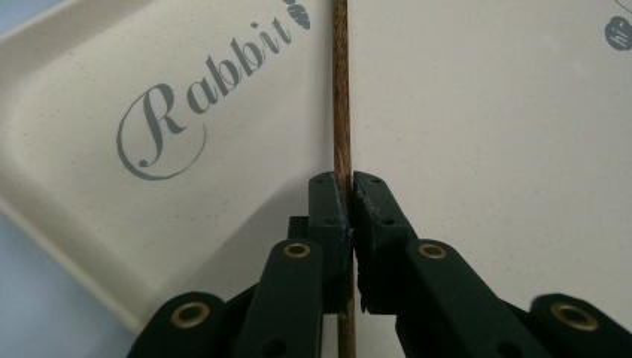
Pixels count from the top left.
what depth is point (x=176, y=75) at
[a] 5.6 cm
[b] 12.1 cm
b

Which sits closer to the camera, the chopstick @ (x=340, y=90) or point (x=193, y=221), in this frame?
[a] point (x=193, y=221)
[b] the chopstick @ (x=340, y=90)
a

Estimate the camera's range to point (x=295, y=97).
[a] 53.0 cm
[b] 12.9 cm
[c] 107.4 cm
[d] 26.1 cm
b

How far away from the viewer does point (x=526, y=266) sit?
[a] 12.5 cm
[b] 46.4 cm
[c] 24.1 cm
a

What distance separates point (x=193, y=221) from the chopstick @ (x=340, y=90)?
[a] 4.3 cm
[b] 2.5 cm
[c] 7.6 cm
c

